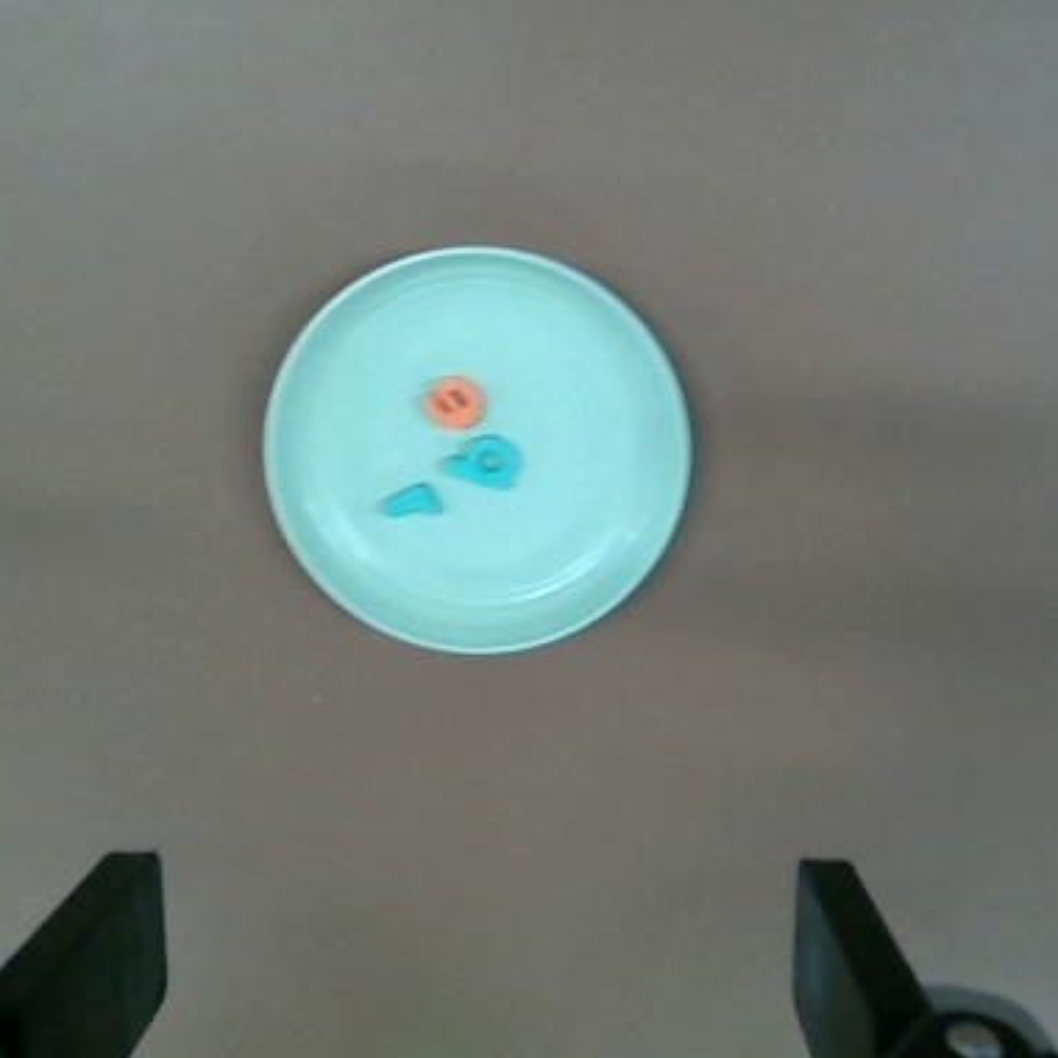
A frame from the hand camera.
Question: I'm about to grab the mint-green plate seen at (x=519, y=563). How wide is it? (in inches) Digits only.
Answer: 7.9

